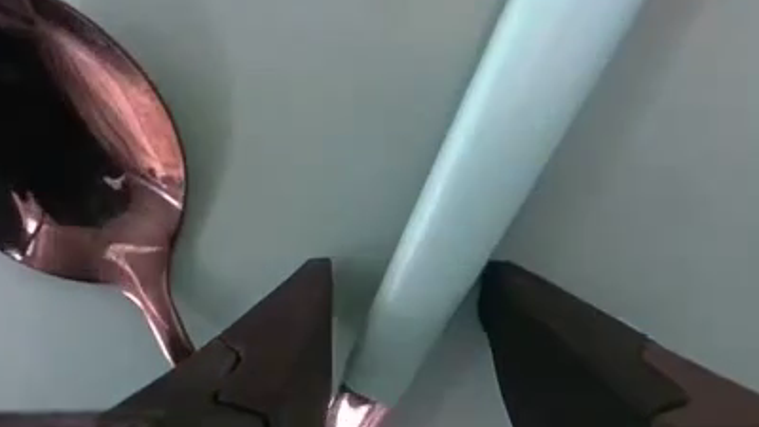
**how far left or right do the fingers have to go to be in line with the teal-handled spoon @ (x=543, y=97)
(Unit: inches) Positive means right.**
+0.7

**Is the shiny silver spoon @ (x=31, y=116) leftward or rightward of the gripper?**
left

